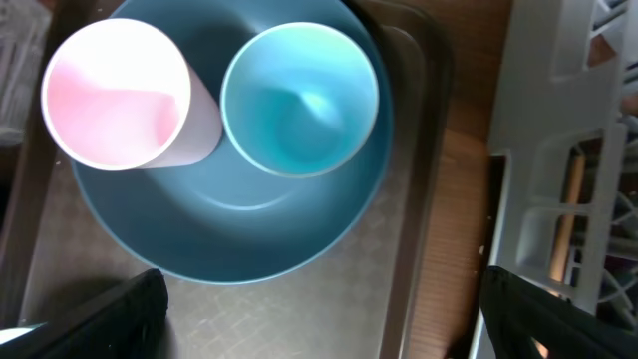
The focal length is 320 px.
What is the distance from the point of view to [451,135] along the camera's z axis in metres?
0.242

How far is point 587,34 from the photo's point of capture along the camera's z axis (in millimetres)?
175

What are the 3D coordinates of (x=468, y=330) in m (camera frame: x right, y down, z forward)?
(0.110, 0.111, 0.232)

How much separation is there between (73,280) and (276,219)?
163 mm

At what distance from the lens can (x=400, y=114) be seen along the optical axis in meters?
0.243

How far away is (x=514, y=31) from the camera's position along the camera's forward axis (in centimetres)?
23.6

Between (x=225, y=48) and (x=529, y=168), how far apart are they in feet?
0.727

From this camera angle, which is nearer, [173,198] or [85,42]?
[85,42]

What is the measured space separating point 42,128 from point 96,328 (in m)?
0.251

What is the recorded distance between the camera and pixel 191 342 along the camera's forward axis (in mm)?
238

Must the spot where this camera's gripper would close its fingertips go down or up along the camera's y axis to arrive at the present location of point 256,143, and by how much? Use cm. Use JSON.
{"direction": "up", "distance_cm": 5.5}

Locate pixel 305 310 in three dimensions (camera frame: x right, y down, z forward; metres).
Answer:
(-0.008, 0.097, 0.237)

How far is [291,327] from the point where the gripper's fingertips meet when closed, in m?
0.161

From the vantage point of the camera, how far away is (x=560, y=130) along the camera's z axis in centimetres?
17.1

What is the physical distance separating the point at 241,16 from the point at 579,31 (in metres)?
0.211

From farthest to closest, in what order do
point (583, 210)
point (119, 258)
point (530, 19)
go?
point (119, 258) → point (530, 19) → point (583, 210)

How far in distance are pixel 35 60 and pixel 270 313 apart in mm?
255

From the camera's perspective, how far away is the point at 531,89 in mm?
202

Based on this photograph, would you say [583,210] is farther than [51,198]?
No

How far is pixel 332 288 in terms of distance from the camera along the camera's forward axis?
0.777 ft

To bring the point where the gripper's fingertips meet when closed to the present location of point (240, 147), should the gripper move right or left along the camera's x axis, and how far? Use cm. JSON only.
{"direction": "left", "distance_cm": 3.6}

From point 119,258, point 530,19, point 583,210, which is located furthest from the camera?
point 119,258

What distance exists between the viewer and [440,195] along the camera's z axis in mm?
238

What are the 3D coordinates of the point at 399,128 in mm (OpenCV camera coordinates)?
(62, -37, 242)

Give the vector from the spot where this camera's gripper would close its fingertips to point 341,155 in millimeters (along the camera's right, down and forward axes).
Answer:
(14, -47, 79)

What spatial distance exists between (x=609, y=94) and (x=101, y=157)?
247 millimetres
